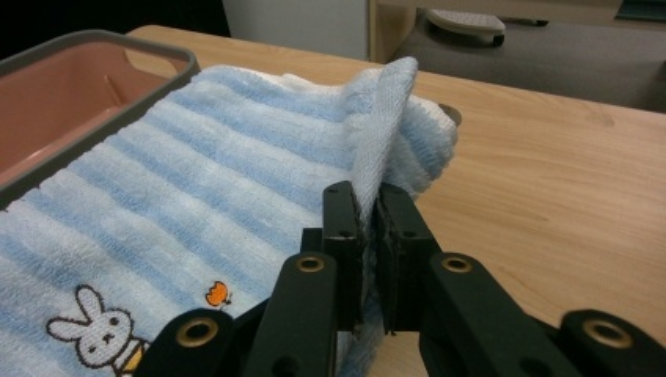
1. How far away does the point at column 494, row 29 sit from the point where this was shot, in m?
1.572 m
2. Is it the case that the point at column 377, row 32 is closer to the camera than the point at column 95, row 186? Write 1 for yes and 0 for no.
0
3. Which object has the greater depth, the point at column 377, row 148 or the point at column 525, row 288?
the point at column 525, row 288
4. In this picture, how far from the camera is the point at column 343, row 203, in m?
0.092 m
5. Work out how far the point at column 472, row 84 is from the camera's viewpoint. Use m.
0.391 m
